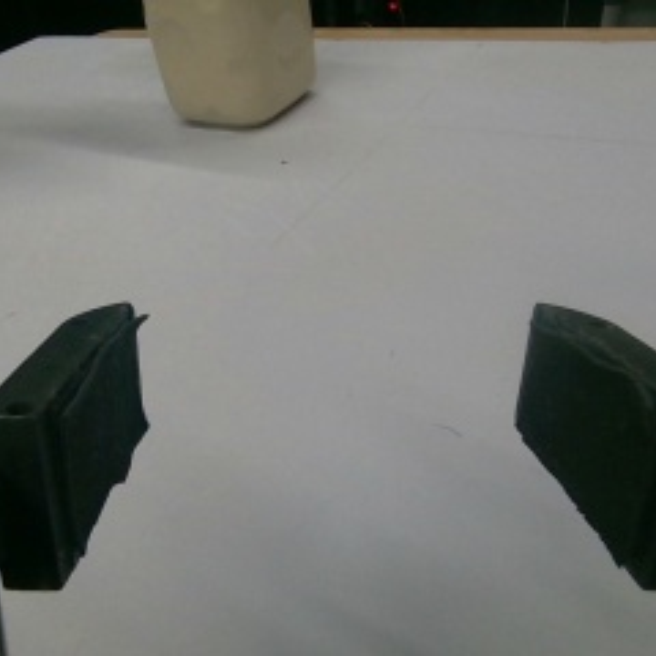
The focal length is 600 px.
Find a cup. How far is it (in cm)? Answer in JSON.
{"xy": [233, 58], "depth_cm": 33.1}
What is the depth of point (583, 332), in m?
0.089
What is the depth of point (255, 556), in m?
0.151
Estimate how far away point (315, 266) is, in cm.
24.4
